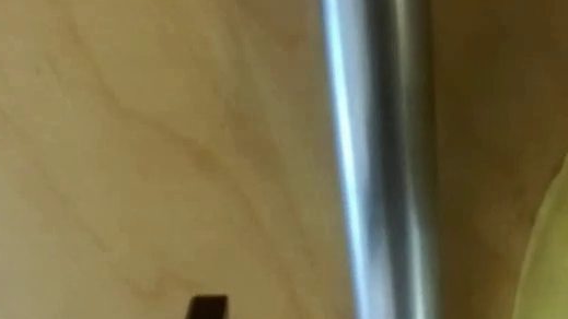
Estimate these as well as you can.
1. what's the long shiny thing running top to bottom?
a metal bar or tube
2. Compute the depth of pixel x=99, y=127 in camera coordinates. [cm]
18.1 centimeters.
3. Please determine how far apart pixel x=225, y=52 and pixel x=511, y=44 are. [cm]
5.9 centimeters.
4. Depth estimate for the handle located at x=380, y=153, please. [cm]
15.4 centimeters.
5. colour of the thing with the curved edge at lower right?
yellow-green
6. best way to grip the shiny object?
close jaws across its narrow width
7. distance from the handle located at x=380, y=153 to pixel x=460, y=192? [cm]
3.5 centimeters.
